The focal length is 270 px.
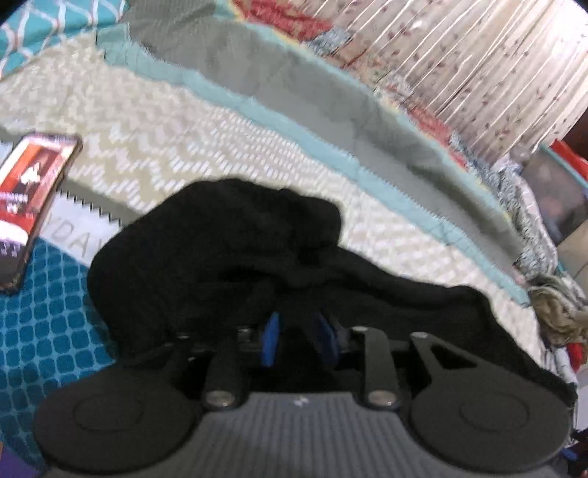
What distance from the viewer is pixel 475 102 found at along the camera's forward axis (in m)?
1.071

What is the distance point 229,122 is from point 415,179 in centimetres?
45.9

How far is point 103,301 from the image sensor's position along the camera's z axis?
0.322 ft

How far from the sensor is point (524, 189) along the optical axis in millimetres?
987

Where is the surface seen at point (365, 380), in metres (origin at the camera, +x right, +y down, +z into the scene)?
(0.017, 0.034, 0.066)

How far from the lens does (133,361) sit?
0.070 metres

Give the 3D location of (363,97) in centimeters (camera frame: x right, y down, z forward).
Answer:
(14.6, -36.8, 56.0)

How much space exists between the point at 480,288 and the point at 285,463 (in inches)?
20.92

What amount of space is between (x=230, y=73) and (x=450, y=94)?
47.15 inches

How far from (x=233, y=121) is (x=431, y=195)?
0.487 m

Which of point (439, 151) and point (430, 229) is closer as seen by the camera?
point (430, 229)

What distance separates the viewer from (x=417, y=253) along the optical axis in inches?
15.69

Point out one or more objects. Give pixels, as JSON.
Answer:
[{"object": "phone", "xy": [29, 191]}, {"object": "black pants", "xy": [221, 257]}]

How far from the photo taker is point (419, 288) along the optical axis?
10.57 inches

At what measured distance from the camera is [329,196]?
351 mm

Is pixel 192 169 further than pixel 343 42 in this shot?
No

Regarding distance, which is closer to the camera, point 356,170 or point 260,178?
point 260,178

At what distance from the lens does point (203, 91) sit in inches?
14.67
